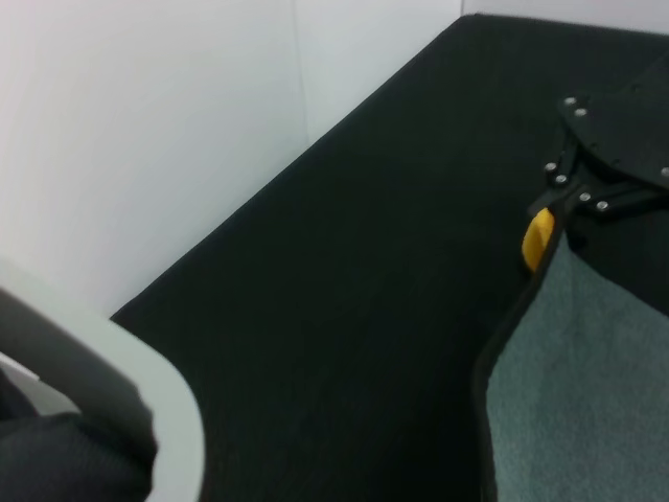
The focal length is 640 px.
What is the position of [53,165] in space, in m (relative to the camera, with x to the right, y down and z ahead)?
(-0.170, -0.055, 0.400)

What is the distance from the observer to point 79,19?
388mm

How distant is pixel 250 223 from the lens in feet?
1.827

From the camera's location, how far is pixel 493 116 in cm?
67.6

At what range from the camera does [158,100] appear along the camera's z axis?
459 mm

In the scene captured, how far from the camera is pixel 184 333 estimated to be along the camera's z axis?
455 mm

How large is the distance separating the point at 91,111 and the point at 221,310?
0.535 ft

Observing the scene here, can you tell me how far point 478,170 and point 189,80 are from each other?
10.82 inches

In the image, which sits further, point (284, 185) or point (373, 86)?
point (373, 86)

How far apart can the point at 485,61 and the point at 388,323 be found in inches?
18.42

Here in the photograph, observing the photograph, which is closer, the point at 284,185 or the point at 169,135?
the point at 169,135

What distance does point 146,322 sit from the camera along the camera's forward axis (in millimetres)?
467

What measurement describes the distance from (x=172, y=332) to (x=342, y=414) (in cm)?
14.3

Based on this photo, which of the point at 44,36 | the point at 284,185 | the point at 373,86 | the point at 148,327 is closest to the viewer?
the point at 44,36

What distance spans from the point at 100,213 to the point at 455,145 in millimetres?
351

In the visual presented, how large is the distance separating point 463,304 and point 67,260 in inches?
10.82

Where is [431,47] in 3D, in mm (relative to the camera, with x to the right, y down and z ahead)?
(133, -266, 826)

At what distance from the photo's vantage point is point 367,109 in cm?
70.9

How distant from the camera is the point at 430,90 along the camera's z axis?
28.93 inches

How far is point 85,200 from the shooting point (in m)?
0.429

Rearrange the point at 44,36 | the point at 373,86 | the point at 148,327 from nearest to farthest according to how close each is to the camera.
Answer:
1. the point at 44,36
2. the point at 148,327
3. the point at 373,86

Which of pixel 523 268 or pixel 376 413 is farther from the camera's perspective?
pixel 523 268

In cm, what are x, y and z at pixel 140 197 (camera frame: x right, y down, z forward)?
(-13.8, -4.2, 47.2)
